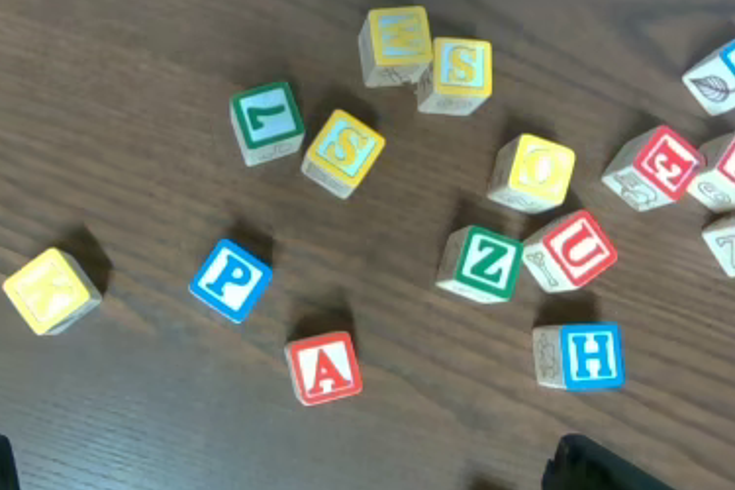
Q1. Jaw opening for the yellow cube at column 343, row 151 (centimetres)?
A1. That'd be about 3.0 cm.

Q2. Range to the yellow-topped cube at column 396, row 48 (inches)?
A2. Its depth is about 12.7 in.

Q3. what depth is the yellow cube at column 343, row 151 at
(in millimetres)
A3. Its depth is about 314 mm.

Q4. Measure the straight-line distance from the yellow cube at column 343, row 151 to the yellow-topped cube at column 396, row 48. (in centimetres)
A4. I'd say 6.2 cm.

